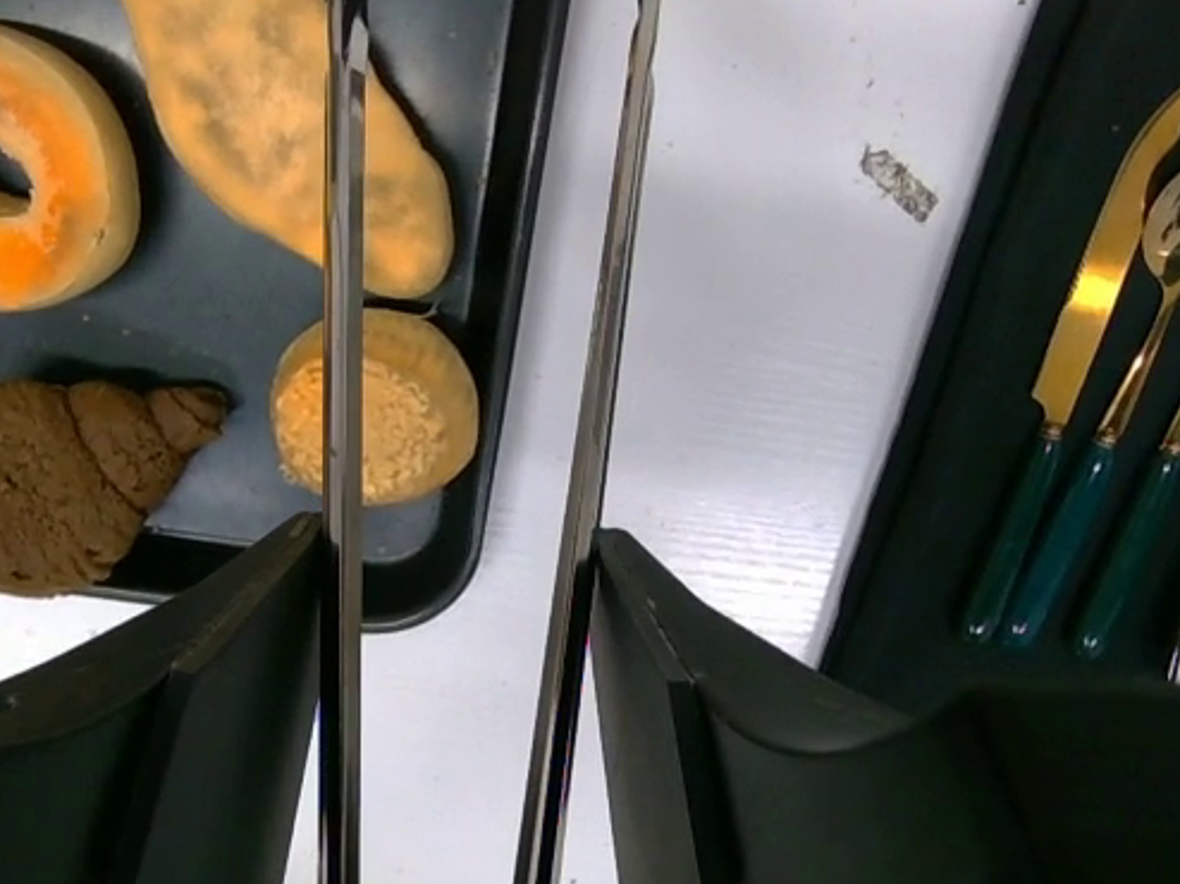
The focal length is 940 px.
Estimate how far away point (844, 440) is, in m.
0.329
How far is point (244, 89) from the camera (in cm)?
25.2
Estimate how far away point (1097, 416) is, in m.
0.316
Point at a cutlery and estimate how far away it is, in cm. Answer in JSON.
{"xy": [1111, 240], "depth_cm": 29.6}
